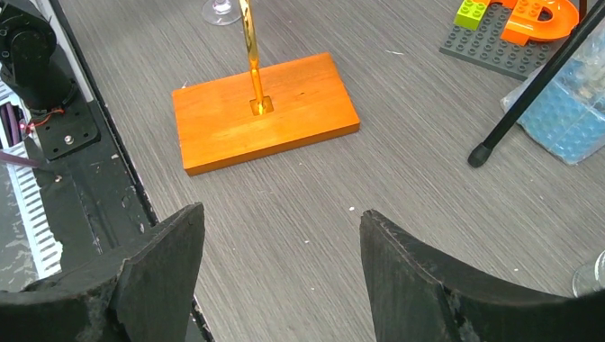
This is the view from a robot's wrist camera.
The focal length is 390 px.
Prompt: Which is farther from the spot the photo was taken from, the point at (37, 156) or the point at (593, 114)? Reply in plain English.
Response: The farther one is the point at (37, 156).

Prompt: For this image, determine the depth of the point at (419, 215). (in millimetres) Reply in plain English.
Response: The depth is 428 mm.

Prompt: How far from the camera would you say the point at (243, 293) is in millimetres? Reply in plain English.
Response: 393 mm from the camera.

Prompt: how far away is the point at (501, 259) from the camera in this shot
(in millimetres) Reply in plain English.
Response: I'd say 403 mm.

Prompt: Find the distance between the point at (593, 114) and the point at (553, 256). (in millimetres) Reply in plain English.
Response: That's roughly 148 mm.

Prompt: Estimate depth: the point at (425, 168). (in millimetres) Reply in plain English.
Response: I'd estimate 454 mm.

Prompt: The point at (243, 293) from the point at (419, 215), distance in millimetres? Reply in plain English.
Response: Best guess: 205 mm.

